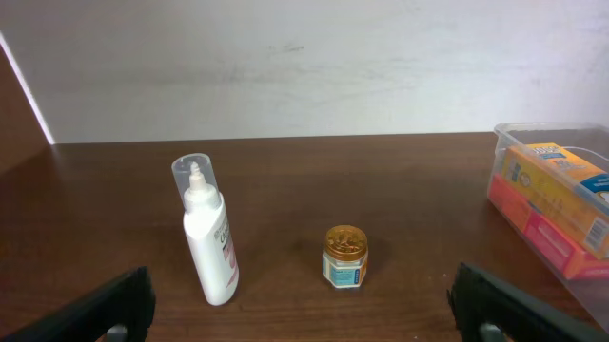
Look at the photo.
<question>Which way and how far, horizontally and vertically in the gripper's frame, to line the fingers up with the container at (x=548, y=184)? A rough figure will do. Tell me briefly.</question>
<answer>Move the gripper 248 mm right and 77 mm down.</answer>
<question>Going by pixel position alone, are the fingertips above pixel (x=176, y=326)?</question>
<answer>Yes.</answer>
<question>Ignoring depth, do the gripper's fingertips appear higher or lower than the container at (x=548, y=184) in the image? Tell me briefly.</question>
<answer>The gripper's fingertips are lower in the image.</answer>
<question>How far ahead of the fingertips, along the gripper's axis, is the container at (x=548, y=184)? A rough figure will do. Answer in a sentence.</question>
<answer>The remaining forward travel before the fingers are even with the container at (x=548, y=184) is 203 mm.</answer>
